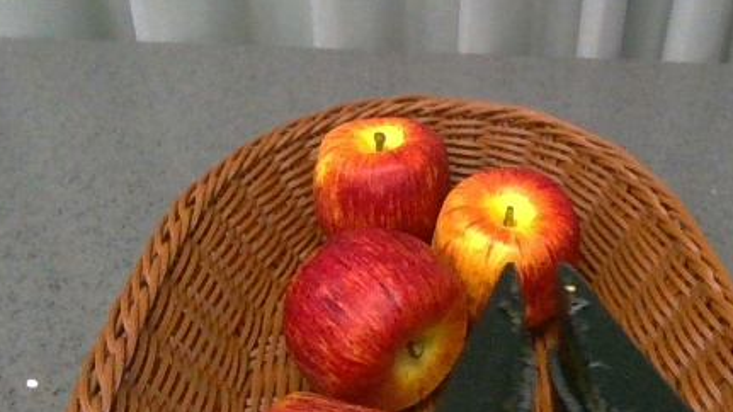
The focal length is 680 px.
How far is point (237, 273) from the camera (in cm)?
32.0
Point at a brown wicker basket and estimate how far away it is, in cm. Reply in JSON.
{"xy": [187, 361], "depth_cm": 26.7}
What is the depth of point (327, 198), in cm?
32.3
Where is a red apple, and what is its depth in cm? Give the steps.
Pixel: (505, 213)
Opposite edges: (433, 233), (576, 254)
Size in pixels = √((576 − 433)² + (254 − 233)²) = 145 px
Real size ≈ 6.3 cm
Depth = focal length × real size ÷ size in pixels = 680 × 6.3 ÷ 145 = 29.5 cm
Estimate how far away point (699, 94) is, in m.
0.564
